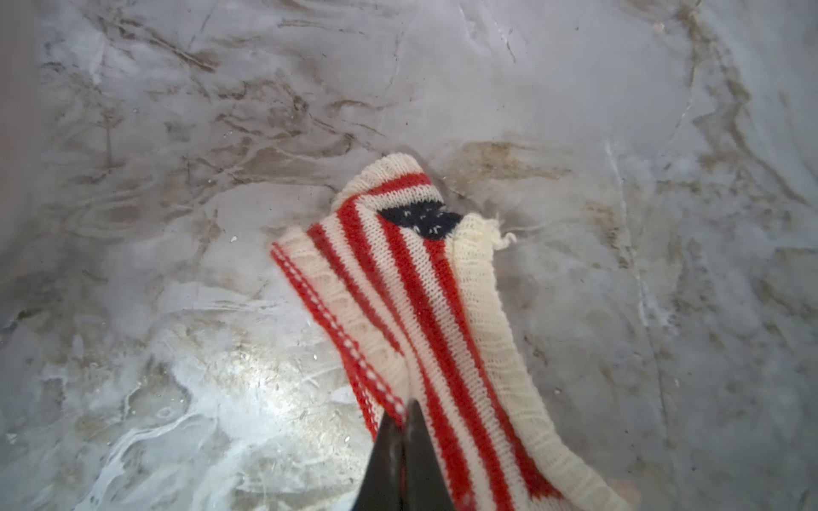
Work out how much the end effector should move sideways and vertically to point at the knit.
left: 1 centimeter / up: 2 centimeters
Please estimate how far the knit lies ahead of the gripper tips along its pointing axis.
6 centimeters
